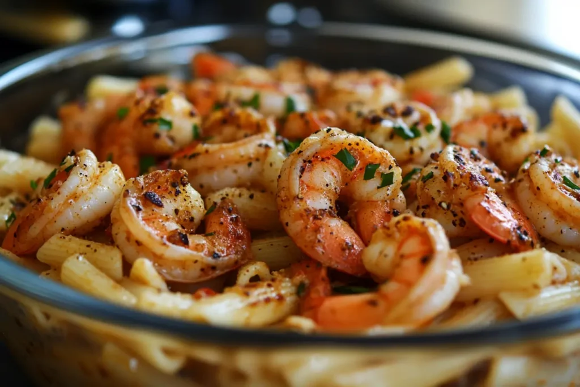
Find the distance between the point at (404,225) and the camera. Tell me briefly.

Close to 34.1 centimetres.

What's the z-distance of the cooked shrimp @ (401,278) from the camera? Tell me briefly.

32.7 centimetres.

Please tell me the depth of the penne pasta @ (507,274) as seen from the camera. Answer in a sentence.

I'd estimate 34.8 centimetres.

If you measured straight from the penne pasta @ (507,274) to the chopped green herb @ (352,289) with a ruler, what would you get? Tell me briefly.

About 5.4 centimetres, straight-line.

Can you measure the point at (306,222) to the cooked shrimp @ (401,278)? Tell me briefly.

4.6 centimetres or so.

